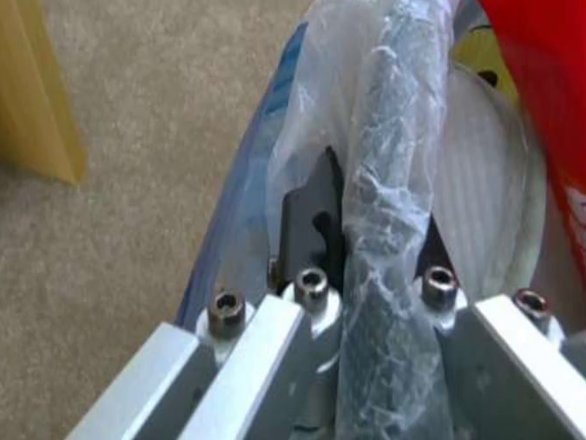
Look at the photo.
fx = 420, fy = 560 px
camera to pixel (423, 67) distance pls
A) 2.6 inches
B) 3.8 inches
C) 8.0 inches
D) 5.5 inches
B)
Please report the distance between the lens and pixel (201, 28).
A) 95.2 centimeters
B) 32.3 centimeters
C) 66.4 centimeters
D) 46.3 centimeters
C)
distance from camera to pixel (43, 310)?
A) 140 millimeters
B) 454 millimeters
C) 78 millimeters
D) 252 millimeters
B)
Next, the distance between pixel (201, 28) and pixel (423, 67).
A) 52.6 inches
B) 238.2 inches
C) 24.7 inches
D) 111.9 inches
C)
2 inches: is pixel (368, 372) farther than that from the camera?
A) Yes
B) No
A)
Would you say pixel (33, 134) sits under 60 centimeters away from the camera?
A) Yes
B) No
A)
